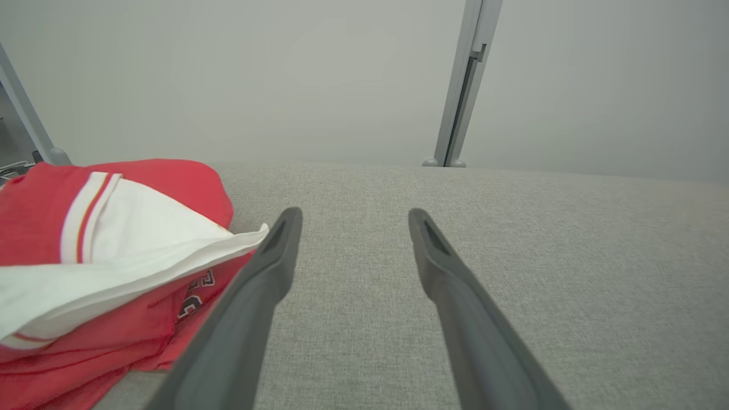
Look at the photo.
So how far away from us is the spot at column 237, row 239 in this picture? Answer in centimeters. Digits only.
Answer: 16.8
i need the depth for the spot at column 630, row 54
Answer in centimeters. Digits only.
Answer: 55.9
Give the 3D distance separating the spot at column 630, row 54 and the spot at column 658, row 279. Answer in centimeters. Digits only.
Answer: 58.2
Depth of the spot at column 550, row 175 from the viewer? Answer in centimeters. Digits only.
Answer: 41.4
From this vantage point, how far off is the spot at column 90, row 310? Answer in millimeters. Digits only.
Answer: 126
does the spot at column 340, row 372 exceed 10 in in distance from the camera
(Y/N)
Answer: N
